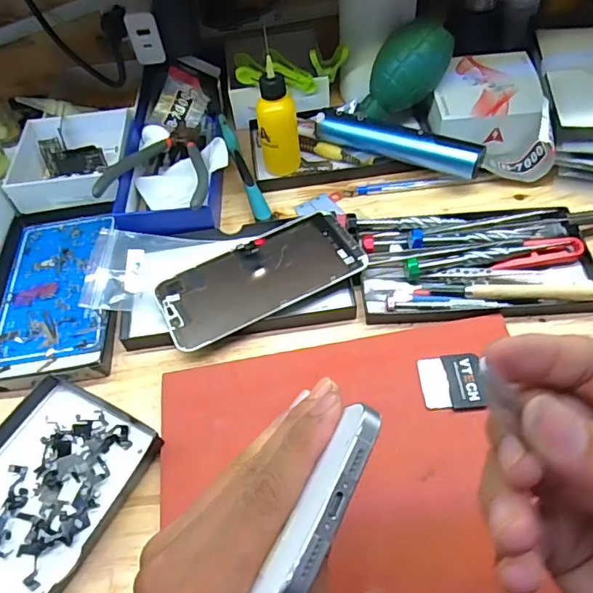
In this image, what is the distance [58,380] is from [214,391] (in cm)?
11.3

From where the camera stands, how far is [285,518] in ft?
0.602

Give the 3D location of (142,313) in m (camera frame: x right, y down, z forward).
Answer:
(-0.122, 0.013, 0.413)

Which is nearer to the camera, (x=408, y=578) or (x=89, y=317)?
(x=408, y=578)

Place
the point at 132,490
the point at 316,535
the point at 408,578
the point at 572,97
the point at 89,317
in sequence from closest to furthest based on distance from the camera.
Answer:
1. the point at 316,535
2. the point at 408,578
3. the point at 132,490
4. the point at 89,317
5. the point at 572,97

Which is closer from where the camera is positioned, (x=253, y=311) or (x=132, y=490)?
(x=132, y=490)

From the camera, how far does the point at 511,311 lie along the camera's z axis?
0.386m

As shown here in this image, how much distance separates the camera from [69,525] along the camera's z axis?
313 mm

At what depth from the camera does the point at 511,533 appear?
15.0 centimetres

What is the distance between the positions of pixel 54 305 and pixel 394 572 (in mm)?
318

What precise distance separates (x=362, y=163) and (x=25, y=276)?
0.312 metres

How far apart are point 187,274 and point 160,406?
0.358 ft

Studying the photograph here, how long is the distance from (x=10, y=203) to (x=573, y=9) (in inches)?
23.12

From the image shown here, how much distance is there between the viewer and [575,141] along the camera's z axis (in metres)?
0.443

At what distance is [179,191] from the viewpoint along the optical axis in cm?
48.3

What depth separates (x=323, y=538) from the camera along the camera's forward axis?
16.4 cm

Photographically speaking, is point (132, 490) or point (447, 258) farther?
point (447, 258)

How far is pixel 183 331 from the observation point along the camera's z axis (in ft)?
1.261

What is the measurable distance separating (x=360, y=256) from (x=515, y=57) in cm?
28.8

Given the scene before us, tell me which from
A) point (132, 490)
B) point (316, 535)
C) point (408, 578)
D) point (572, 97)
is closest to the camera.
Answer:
point (316, 535)

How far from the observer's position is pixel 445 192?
0.476m

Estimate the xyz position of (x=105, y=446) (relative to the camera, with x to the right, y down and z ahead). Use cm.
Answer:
(-12.5, 9.8, 34.3)

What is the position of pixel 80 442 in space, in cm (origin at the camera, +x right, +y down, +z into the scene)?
(-14.2, 9.6, 34.6)
